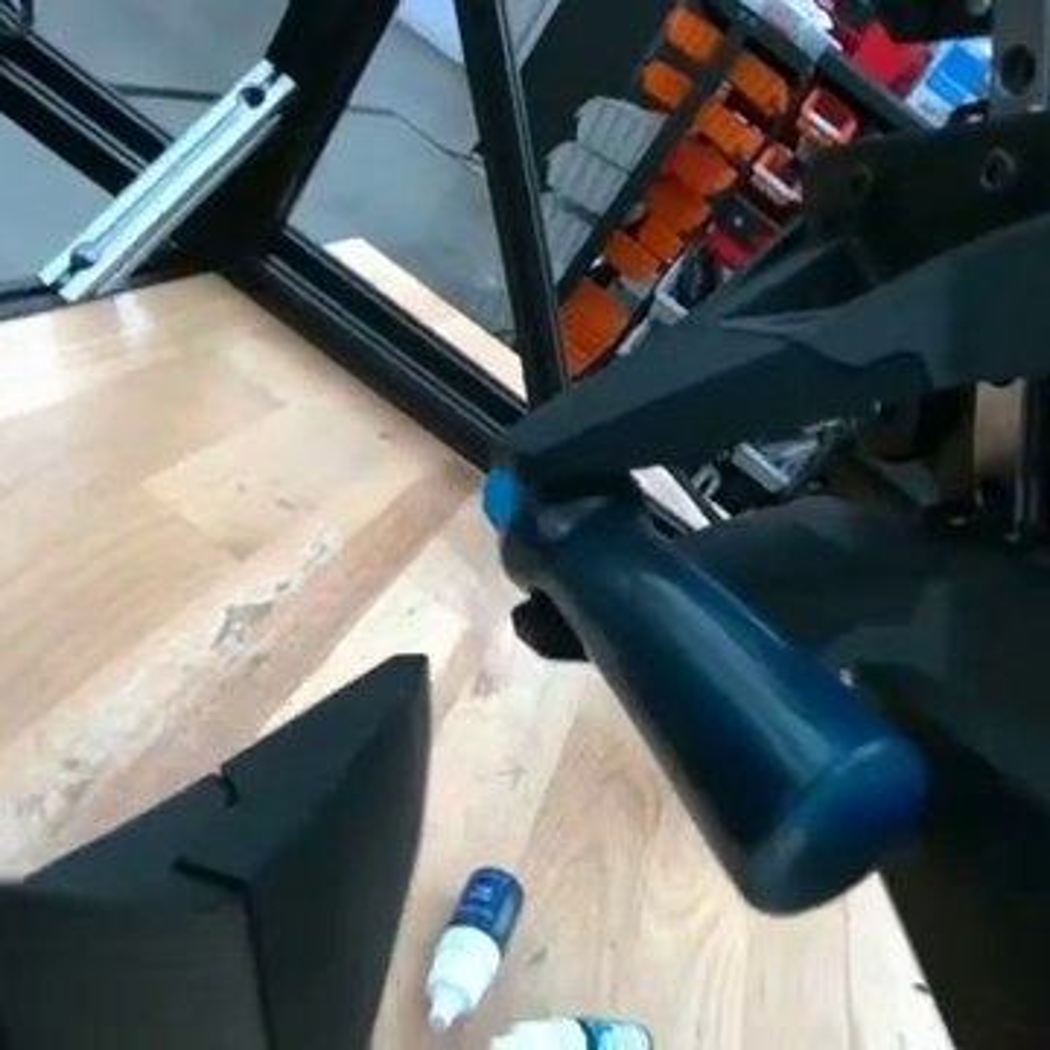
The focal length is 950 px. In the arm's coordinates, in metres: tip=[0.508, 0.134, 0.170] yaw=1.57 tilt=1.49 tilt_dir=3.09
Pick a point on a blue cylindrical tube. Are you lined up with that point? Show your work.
Blue cylindrical tube: pixel (727, 689)
Spot straight below the gripper: (632, 690)
Offset right in the picture ≈ -0.002 m
Offset up in the picture ≈ -0.019 m
Picture right, in the arm's axes = (cos(yaw), sin(yaw)) = (cos(1.57), sin(1.57)) = (0.001, 1.000)
Picture up, in the arm's axes = (-sin(yaw), cos(yaw)) = (-1.000, 0.001)
Move = offset right × picture right + offset up × picture up = -0.002 × (0.001, 1.000) + (-0.019) × (-1.000, 0.001) = (0.019, -0.002) m
Goal = tip + move = (0.508, 0.134) + (0.019, -0.002) = (0.527, 0.132) m
Distance to move = √(0.019² + (-0.002)²) = 0.019 m
Lined up (within 0.02 m)? 0.019 < 0.02, so yes
